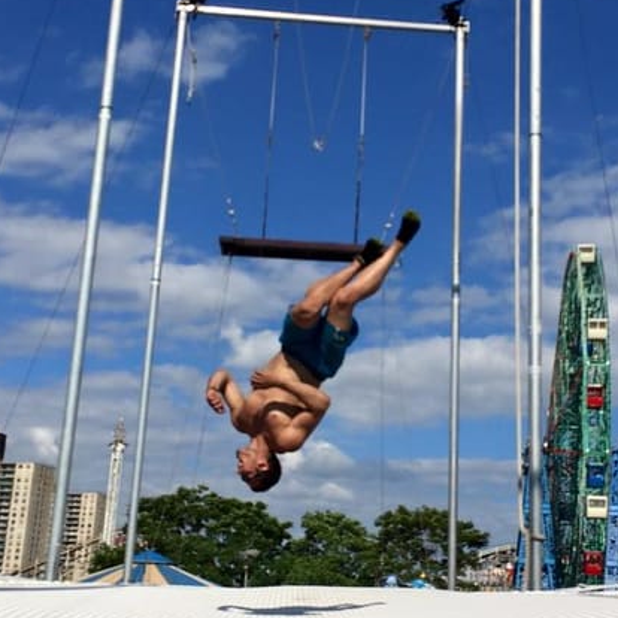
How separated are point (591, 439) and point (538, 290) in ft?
27.7

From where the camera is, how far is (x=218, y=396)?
5174mm

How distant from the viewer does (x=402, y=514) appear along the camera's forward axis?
2556cm

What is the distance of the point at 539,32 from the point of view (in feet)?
24.2

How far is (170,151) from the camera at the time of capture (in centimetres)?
1008

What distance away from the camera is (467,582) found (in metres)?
25.5

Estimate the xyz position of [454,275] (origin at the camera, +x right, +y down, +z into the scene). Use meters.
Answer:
(1.29, -0.30, 9.38)

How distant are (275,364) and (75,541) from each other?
250 ft

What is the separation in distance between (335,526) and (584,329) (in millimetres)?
11678

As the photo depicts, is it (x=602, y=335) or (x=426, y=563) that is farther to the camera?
(x=426, y=563)

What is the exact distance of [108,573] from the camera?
45.5 ft

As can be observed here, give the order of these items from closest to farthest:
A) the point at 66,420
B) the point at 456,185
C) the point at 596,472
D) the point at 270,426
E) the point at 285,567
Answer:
the point at 270,426 → the point at 66,420 → the point at 456,185 → the point at 596,472 → the point at 285,567

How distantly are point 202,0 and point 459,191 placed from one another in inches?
119

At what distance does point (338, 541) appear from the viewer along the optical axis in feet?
81.8

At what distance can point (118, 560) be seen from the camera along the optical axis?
83.5ft

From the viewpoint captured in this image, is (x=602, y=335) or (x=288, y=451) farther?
(x=602, y=335)

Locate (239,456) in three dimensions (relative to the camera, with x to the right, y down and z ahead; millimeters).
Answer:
(-324, 690, 5016)

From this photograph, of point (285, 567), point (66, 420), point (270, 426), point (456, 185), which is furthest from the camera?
point (285, 567)

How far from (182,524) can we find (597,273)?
1310 cm

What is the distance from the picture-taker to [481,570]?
26976 millimetres

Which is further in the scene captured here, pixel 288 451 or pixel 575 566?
pixel 575 566

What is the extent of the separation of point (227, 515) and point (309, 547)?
2072 mm

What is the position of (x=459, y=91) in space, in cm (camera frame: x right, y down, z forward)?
(138, -200, 973)
